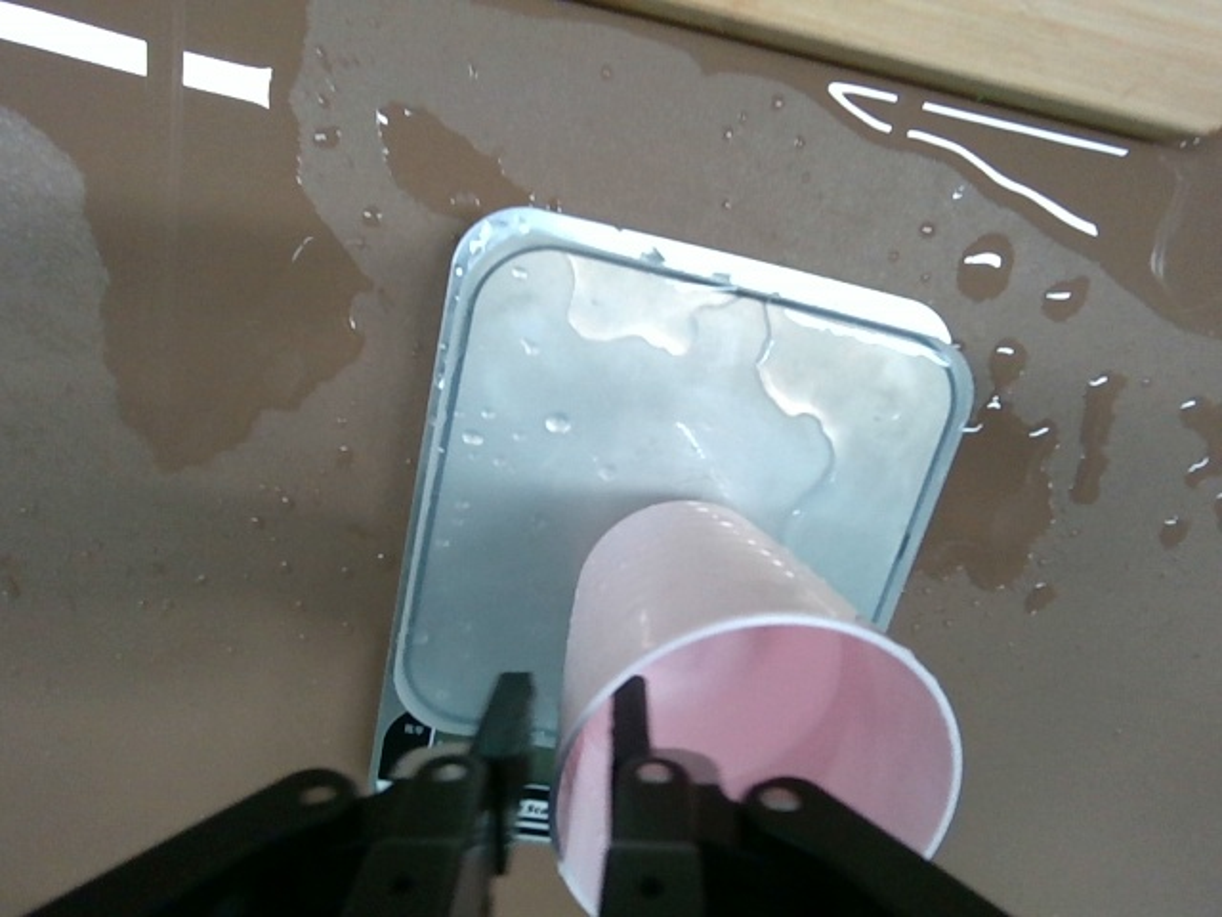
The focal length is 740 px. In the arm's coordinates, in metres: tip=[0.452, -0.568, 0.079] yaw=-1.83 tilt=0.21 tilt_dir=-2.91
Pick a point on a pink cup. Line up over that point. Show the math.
Pink cup: pixel (755, 694)
Spot straight below the gripper: (570, 746)
Offset right in the picture ≈ 0.054 m
Offset up in the picture ≈ -0.016 m, after correcting for the viewing angle (in raw pixels, the point is above the landing spot)
Picture right, in the arm's axes = (cos(yaw), sin(yaw)) = (cos(-1.83), sin(-1.83)) = (-0.256, -0.967)
Picture up, in the arm's axes = (-sin(yaw), cos(yaw)) = (0.967, -0.256)
Move = offset right · picture right + offset up · picture up = 0.054 · (-0.256, -0.967) + (-0.016) · (0.967, -0.256) = (-0.029, -0.048) m
New position = tip + move = (0.452, -0.568) + (-0.029, -0.048) = (0.423, -0.616) m
Distance to move = √((-0.029)² + (-0.048)²) = 0.056 m
Lined up already (within 0.02 m)? 0.056 ≥ 0.02, so no
